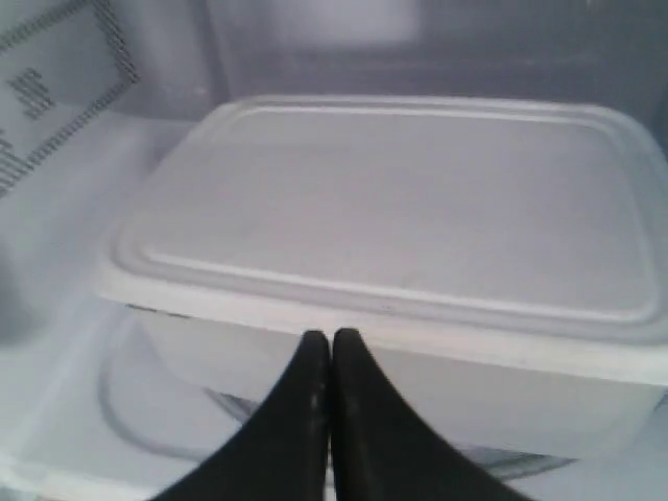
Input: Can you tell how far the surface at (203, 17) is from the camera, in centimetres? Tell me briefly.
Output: The surface at (203, 17) sits 32.3 cm from the camera.
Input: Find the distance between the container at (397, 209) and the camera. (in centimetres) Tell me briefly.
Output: Looking through the camera, the container at (397, 209) is about 19.7 cm away.
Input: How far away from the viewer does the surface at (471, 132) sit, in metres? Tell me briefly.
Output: In this image, the depth of the surface at (471, 132) is roughly 0.238 m.
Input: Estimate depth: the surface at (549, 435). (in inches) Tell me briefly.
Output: Looking through the camera, the surface at (549, 435) is about 7.3 in away.
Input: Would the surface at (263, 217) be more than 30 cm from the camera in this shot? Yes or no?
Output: no
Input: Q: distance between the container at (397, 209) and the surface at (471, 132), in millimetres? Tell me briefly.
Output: The surface at (471, 132) lies at a distance from the container at (397, 209) of about 68 mm.
